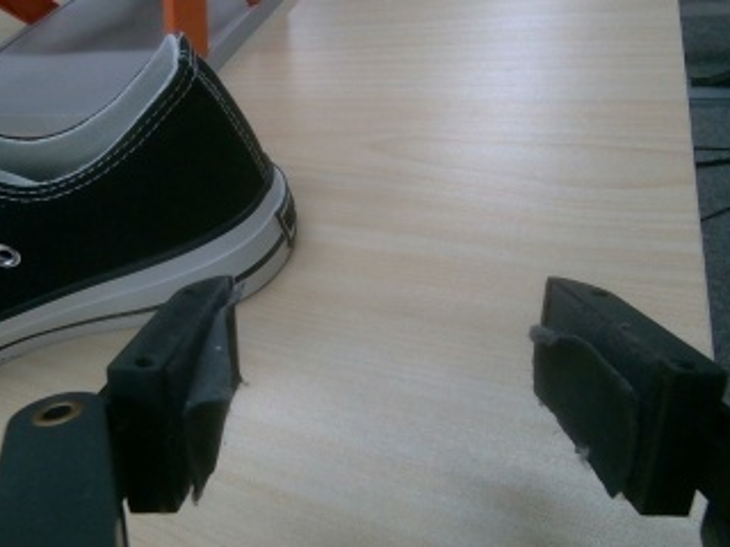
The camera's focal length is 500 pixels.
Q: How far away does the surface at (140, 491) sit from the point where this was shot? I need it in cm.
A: approx. 6.9 cm
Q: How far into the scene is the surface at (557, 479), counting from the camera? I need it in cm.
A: approx. 12.8 cm
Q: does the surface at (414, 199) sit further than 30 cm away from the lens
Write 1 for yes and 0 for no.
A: 0
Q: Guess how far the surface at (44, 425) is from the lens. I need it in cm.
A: approx. 6.0 cm
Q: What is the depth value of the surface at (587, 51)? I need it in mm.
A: approx. 253 mm
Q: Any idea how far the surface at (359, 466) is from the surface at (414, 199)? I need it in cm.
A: approx. 10.9 cm
